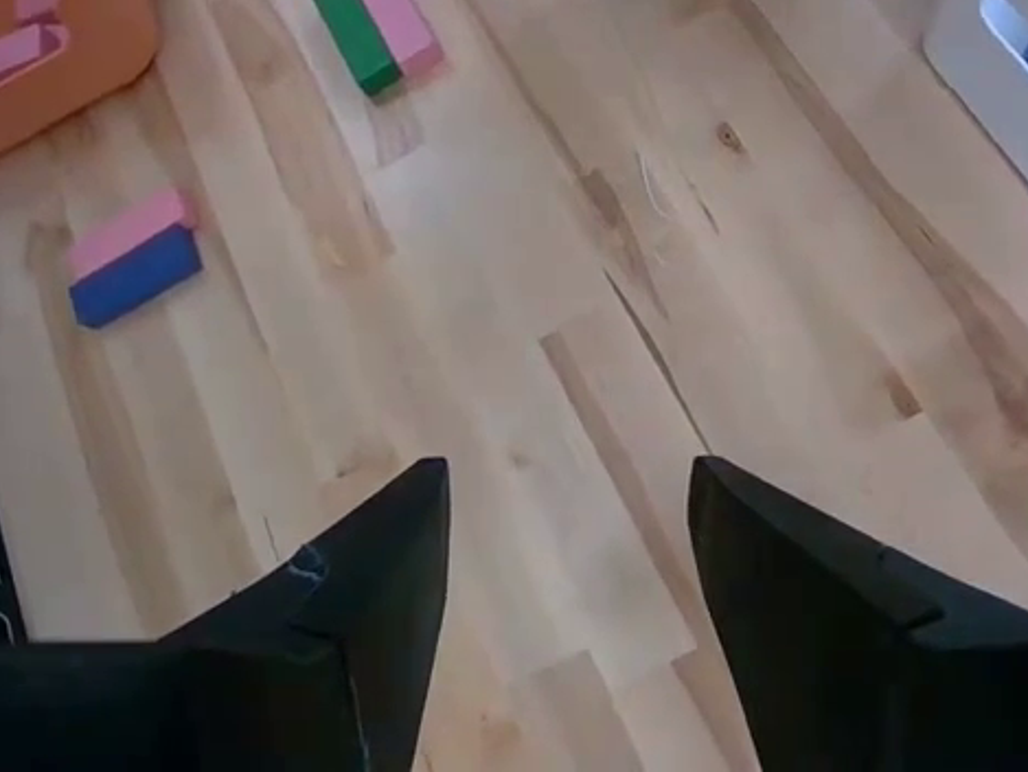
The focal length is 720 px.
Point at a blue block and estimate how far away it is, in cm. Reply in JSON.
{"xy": [158, 264], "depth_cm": 39.5}
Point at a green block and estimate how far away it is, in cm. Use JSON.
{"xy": [353, 36], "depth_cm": 39.2}
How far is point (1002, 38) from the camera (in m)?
0.28
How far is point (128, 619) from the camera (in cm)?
36.7
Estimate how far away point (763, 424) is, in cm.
31.4
